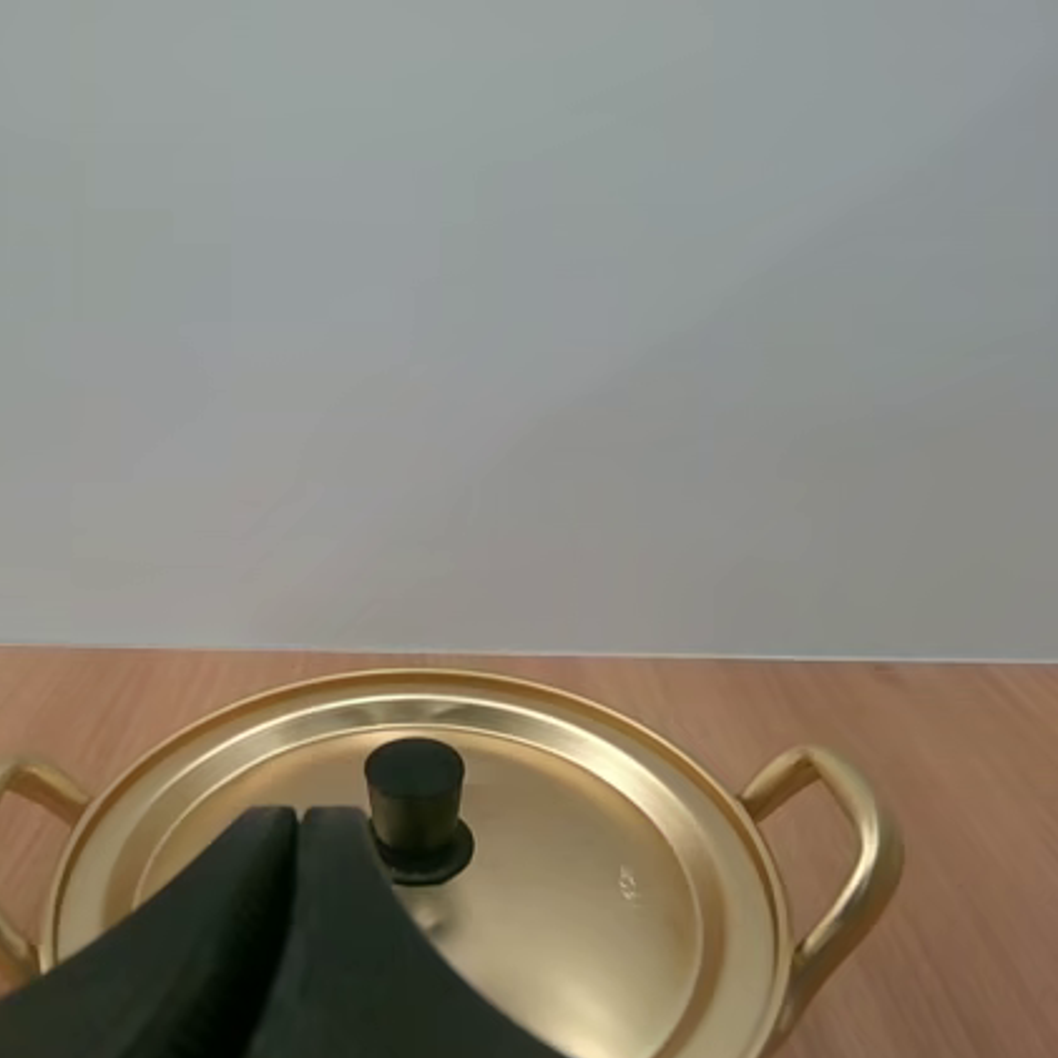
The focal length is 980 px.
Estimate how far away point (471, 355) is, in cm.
38.3
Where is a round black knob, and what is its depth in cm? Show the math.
Location: (410, 772)
Edge pixels: (411, 740), (426, 883)
Size in the image = √((426 - 411)² + (883 - 740)²) = 144 px
Physical size ≈ 3.2 cm
Distance = focal length · physical size / size in the image = 980 · 3.2 / 144 = 21.8 cm
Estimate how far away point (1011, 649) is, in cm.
44.5
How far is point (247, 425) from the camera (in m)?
0.40
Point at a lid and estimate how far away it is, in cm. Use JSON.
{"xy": [596, 885], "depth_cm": 22.5}
